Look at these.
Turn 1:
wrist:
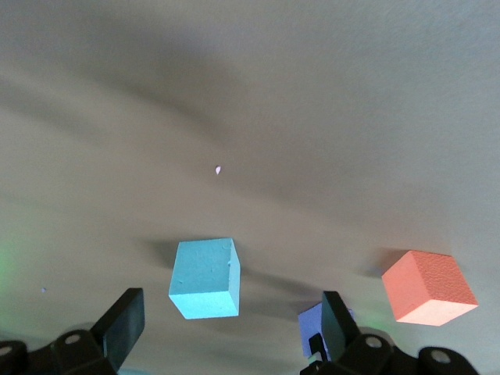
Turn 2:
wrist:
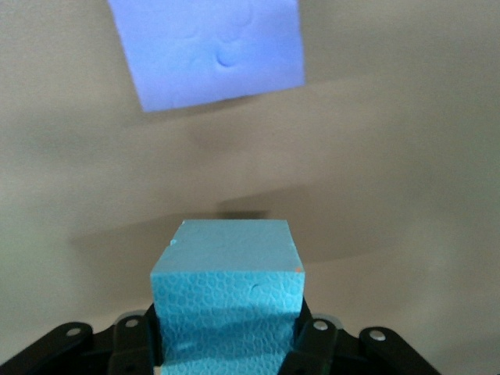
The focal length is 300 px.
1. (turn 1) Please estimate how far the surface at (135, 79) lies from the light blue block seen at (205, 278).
~188 millimeters.
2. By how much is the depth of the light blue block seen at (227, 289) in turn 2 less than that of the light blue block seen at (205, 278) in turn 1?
180 millimeters.
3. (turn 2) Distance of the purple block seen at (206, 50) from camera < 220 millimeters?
Yes.
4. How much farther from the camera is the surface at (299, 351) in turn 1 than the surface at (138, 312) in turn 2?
458 millimeters.
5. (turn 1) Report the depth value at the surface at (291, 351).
~592 millimeters.
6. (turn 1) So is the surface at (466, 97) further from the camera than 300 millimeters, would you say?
No.
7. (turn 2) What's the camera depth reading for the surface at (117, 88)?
~160 millimeters.
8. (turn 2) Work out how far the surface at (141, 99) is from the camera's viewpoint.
~109 millimeters.
